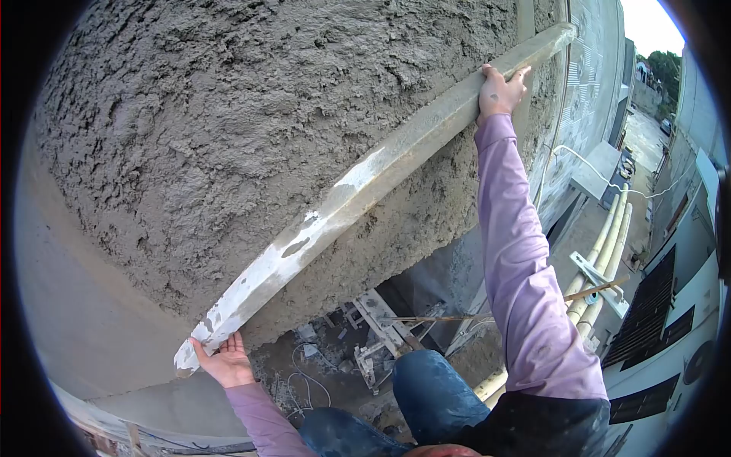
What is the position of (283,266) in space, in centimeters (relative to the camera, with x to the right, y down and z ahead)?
(-12.7, 5.6, 30.9)

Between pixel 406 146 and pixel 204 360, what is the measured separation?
0.488m

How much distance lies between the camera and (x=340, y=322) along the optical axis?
3.677m

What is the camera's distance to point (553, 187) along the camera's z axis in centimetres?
104.2

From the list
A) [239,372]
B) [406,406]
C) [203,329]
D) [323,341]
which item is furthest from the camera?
[323,341]

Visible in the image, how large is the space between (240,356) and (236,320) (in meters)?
0.103

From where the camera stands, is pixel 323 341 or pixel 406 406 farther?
pixel 323 341

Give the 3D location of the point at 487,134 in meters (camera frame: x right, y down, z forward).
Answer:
(0.164, -0.133, 0.293)

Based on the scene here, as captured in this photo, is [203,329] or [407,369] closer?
[203,329]

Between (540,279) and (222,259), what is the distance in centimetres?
46.2

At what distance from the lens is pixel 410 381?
1.554 ft

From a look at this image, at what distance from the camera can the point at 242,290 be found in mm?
317

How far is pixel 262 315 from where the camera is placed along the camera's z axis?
0.434 meters

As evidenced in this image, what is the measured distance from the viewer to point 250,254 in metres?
0.331

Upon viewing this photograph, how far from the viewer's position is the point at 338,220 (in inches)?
12.07

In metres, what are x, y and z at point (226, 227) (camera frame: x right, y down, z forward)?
(-0.208, 0.001, 0.284)

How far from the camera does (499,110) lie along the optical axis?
27.1cm

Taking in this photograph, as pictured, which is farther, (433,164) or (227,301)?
(433,164)

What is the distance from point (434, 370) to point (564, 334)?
1.262 ft

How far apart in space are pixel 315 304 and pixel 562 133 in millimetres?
1140

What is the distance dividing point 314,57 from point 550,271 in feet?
1.377

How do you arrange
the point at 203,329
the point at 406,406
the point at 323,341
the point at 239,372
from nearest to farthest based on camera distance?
the point at 239,372
the point at 203,329
the point at 406,406
the point at 323,341

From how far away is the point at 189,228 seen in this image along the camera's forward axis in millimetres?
244
